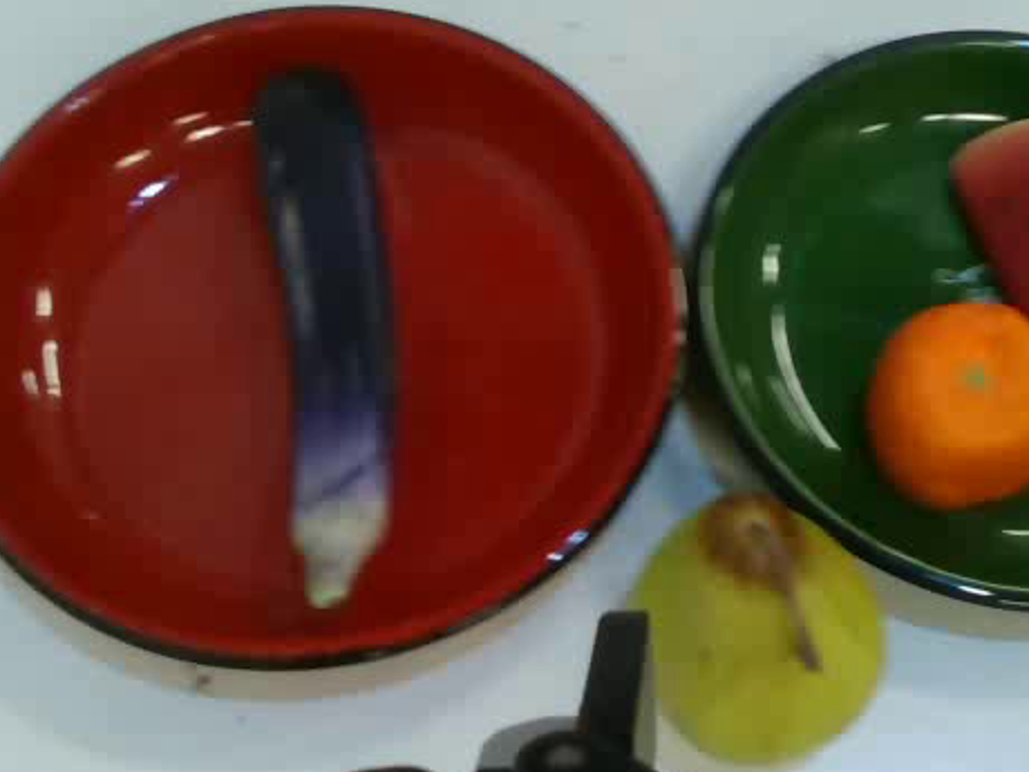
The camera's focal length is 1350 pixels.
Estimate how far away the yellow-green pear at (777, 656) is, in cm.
38.6
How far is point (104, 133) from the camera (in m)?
0.479
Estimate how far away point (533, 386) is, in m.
0.472
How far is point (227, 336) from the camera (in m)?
0.474
